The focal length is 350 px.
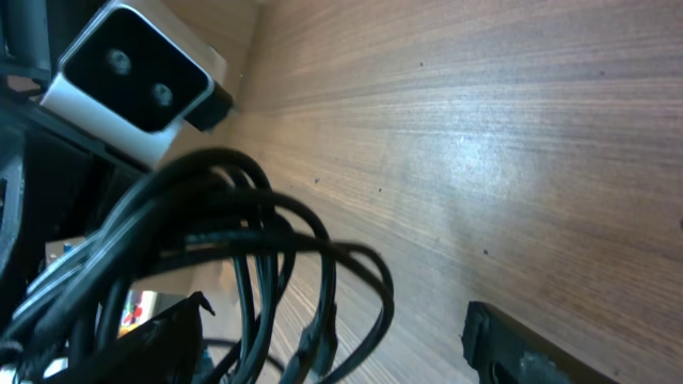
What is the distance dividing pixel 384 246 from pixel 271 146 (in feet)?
1.198

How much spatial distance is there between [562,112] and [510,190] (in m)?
0.065

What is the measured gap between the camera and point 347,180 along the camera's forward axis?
43.7 cm

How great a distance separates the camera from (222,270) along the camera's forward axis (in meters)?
0.746

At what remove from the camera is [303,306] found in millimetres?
464

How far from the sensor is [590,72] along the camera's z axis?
23.3cm

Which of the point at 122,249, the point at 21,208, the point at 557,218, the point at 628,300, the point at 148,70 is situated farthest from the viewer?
the point at 557,218

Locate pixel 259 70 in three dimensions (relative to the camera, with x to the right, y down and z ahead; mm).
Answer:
(-178, -275, 789)

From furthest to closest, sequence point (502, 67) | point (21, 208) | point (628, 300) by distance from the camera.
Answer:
point (502, 67)
point (628, 300)
point (21, 208)

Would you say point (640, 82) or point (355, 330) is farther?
point (355, 330)

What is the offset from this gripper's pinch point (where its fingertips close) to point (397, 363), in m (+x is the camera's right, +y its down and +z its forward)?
(0.055, 0.125, 0.225)

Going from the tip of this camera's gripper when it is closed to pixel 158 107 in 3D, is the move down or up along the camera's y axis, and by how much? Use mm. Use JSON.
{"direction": "up", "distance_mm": 71}

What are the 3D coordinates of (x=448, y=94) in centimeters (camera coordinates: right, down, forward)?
(10.6, -9.3, 33.0)

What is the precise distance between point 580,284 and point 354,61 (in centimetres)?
37.4

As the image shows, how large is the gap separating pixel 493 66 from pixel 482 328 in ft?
0.887

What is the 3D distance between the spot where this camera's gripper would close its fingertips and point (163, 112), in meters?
0.118

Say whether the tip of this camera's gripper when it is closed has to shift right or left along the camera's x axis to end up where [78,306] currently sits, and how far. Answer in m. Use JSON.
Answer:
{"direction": "left", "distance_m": 0.061}

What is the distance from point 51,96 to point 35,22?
65 millimetres

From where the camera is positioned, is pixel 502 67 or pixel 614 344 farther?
pixel 502 67

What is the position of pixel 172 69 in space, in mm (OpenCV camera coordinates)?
(-67, -49, 140)

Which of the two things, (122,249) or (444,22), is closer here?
(122,249)

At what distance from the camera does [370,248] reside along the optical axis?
377mm

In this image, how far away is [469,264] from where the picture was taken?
0.918ft

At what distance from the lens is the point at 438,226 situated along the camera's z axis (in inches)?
12.29

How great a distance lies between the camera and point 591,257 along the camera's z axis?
21.3 cm

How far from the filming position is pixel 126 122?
15.1 centimetres

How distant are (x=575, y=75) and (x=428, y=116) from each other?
13.0 centimetres
